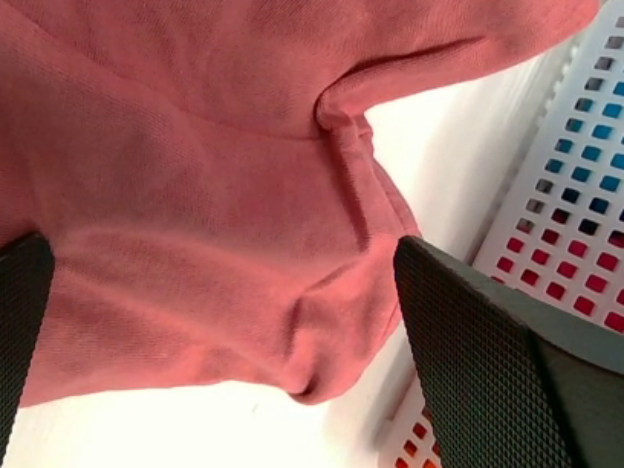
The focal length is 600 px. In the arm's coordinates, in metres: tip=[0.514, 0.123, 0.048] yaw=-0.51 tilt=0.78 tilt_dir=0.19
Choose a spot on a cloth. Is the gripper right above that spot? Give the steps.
Cloth: at (196, 191)
Going straight down, the gripper lands at: (213, 244)
Gap right in the picture ≈ -0.003 m
Gap up in the picture ≈ 0.014 m
Picture right, in the arm's axes = (cos(yaw), sin(yaw)) = (cos(-0.51), sin(-0.51)) = (0.873, -0.488)
Picture up, in the arm's axes = (-sin(yaw), cos(yaw)) = (0.488, 0.873)
Move = gap right × picture right + gap up × picture up = -0.003 × (0.873, -0.488) + 0.014 × (0.488, 0.873) = (0.004, 0.014) m
New position = tip + move = (0.514, 0.123) + (0.004, 0.014) = (0.518, 0.137) m
Length of the move = √(0.004² + 0.014²) = 0.015 m
Lined up (within 0.02 m)? 0.015 < 0.02, so yes
